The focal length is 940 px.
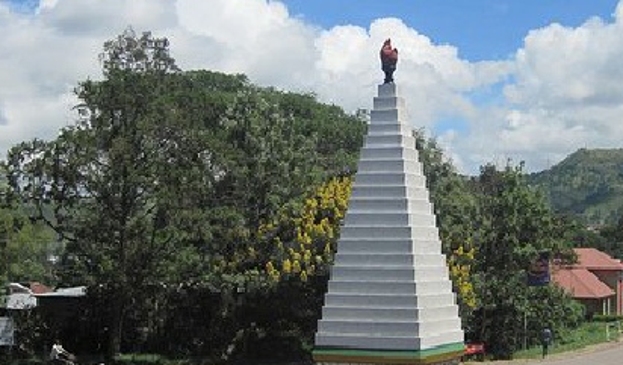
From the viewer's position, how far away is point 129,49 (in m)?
38.7

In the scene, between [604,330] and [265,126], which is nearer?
[265,126]

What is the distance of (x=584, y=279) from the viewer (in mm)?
78465

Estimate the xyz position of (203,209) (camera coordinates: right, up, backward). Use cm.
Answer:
(-476, -121, -4184)

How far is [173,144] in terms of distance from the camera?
132ft

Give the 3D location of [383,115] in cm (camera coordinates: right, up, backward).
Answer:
(161, 149, -2099)

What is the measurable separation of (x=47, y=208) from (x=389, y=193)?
27.6 m

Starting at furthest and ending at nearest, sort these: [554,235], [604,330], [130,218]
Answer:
1. [604,330]
2. [554,235]
3. [130,218]

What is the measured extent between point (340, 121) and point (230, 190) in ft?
120

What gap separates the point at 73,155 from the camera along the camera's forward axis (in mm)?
38669

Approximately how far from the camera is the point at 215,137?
43962 millimetres

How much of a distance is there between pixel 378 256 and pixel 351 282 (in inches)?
32.1

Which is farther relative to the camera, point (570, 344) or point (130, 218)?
point (570, 344)

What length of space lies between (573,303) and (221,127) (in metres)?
20.6

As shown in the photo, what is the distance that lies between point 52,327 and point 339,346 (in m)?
27.4

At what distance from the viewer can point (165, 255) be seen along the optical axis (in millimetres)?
39421

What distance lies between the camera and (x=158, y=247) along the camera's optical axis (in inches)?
1549

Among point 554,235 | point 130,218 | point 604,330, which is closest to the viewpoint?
point 130,218

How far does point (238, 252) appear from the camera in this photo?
135ft

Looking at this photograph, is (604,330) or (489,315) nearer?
(489,315)

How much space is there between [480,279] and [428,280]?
24.4m

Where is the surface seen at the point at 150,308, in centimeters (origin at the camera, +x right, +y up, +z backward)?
(-739, -578, -4370)

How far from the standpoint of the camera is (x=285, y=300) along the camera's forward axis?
40899 millimetres
